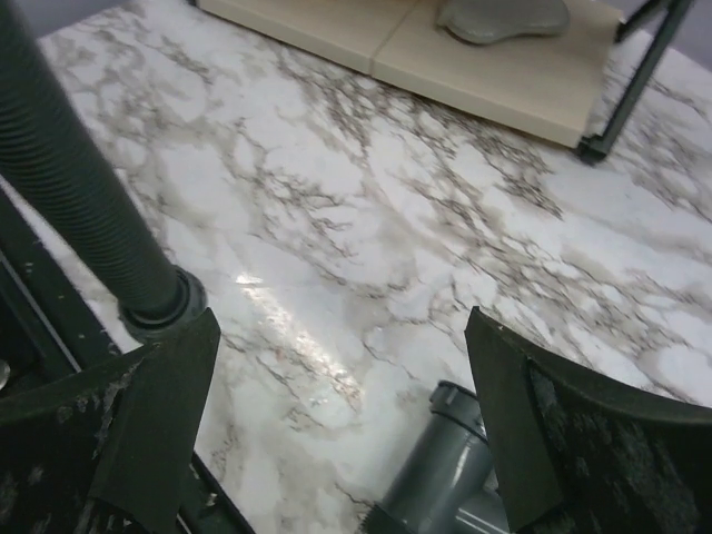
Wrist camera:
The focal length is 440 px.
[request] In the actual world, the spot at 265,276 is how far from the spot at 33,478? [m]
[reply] 0.317 metres
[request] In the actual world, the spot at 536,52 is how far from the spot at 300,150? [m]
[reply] 0.288 metres
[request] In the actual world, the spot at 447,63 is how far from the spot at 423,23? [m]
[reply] 0.071 metres
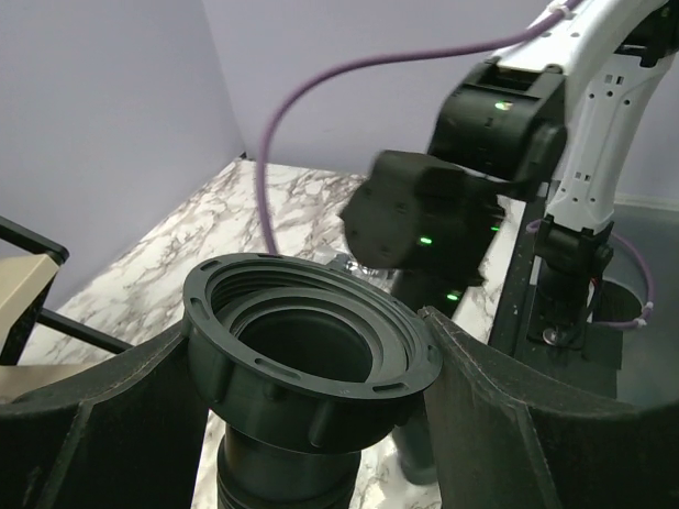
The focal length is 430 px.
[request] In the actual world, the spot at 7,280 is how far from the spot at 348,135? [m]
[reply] 0.716 metres
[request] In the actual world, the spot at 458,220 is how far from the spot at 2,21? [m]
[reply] 0.729 metres
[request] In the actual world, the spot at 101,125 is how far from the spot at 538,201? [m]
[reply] 0.825 metres
